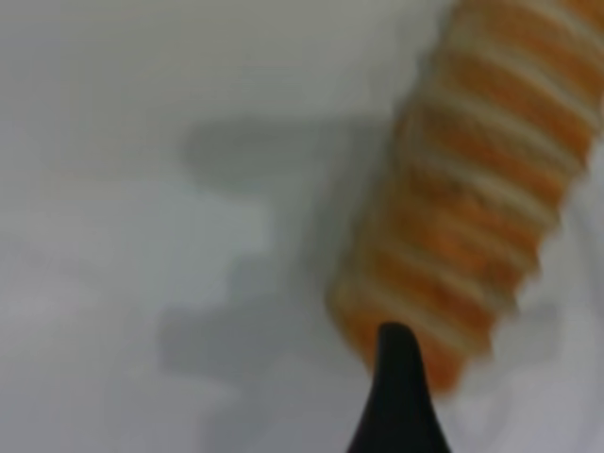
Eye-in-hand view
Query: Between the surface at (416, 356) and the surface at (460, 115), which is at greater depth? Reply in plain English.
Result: Looks like the surface at (460, 115).
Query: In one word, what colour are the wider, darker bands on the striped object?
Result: Orange
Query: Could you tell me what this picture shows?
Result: A blurry close-up shows a ridged, striped object on a pale surface with soft shadows, and a dark rounded tip reaching in from the bottom edge.
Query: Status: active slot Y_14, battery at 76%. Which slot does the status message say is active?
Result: The active slot is Y_14.
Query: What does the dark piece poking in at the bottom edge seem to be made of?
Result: It looks like black plastic or rubber, though the blur makes it hard to be sure.
